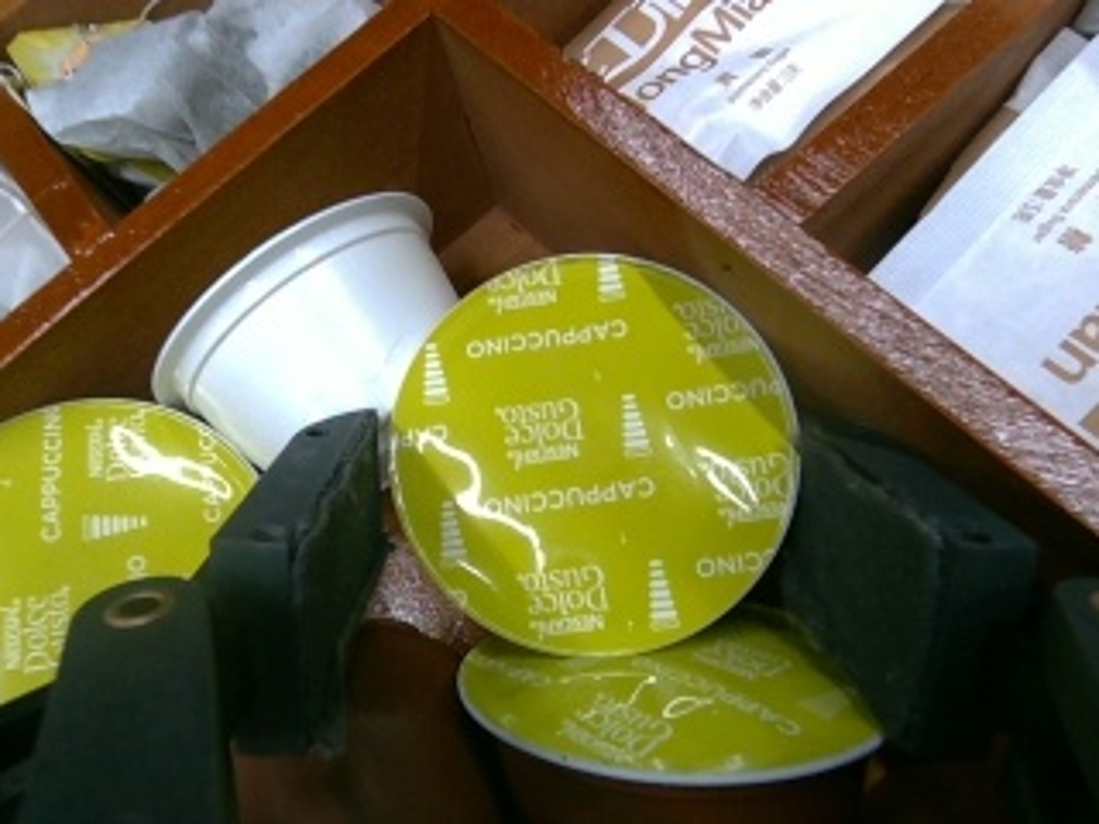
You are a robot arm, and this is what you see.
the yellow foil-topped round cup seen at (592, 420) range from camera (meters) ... 0.098
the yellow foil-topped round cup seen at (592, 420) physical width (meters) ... 0.047
